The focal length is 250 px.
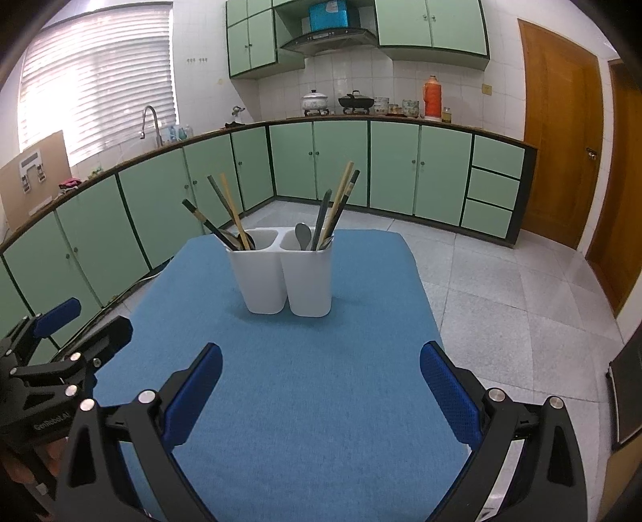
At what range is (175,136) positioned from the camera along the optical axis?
1611 millimetres

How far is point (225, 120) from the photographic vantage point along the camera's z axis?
200.6cm

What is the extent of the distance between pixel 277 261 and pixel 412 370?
23.7cm

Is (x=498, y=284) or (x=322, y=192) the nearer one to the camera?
(x=498, y=284)

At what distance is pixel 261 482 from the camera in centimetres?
18.8

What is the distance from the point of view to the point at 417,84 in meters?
1.523

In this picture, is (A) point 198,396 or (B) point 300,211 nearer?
(A) point 198,396

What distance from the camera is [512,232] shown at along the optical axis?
4.457 feet

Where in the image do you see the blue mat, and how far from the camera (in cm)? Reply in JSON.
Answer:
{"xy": [321, 402], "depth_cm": 27.2}

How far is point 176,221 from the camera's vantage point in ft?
4.714

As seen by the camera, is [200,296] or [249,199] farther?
[249,199]

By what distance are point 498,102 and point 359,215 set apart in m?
1.618

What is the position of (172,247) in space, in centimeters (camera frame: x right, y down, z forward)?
(-101.4, -18.6, 146.7)

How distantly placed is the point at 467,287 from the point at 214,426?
1.307m

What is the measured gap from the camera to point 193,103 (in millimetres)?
1632

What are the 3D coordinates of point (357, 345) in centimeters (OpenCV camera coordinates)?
(5.2, 10.1, 34.0)

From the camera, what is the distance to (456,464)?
0.600ft

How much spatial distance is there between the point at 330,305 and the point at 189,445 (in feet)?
0.977
